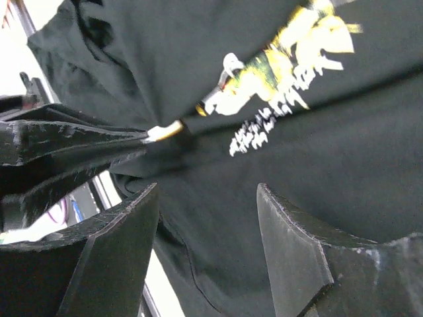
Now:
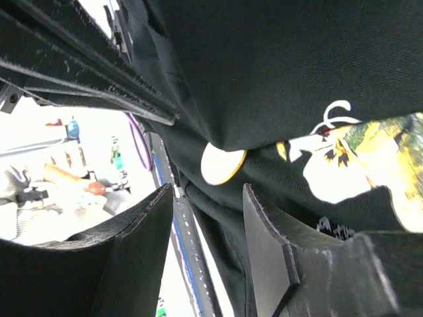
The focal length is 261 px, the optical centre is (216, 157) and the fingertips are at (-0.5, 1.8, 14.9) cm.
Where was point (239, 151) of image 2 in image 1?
[174, 123]
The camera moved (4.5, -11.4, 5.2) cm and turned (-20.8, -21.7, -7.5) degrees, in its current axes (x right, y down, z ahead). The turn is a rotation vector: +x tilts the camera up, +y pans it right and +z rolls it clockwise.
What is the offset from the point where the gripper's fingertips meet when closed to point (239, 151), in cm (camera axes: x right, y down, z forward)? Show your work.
Same point in image 1: (174, 123)
Lens distortion: small
With the camera's turn undone = (174, 123) rotated by (20.8, 21.7, 7.5) degrees = (289, 15)
Parallax in y = 15 − 151 = -136 px
Pixels from centre = 15 − 157 = -142 px
Depth = (focal length × move down − pixels from centre × move ahead) / parallax = (261 × (-11.4) − (-142) × 5.2) / (-136) = (-2975.4 − (-738.4)) / (-136) = -2237 / (-136) = 16.4 cm
Right of the camera = (x − centre x) × depth / focal length = (239 − 216) × 16.4 / 261 = 1.4 cm
Down from the camera = (y − centre y) × depth / focal length = (151 − 157) × 16.4 / 261 = -0.4 cm
From the fingertips = (right, down, depth) − fingertips = (1.4, -0.4, 16.4) − (-0.5, 1.8, 14.9) = (1.9, -2.2, 1.5) cm
Would closing now pinch that exact spot? no
